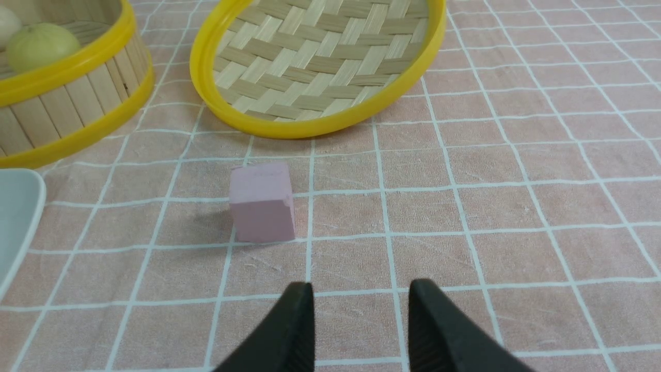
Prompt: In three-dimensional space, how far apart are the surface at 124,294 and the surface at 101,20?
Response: 0.340 metres.

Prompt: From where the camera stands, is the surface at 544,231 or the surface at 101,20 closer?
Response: The surface at 544,231.

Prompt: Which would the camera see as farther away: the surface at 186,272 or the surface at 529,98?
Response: The surface at 529,98.

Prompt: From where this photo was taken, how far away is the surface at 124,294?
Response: 0.266 metres.

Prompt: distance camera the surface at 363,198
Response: 0.314 metres.

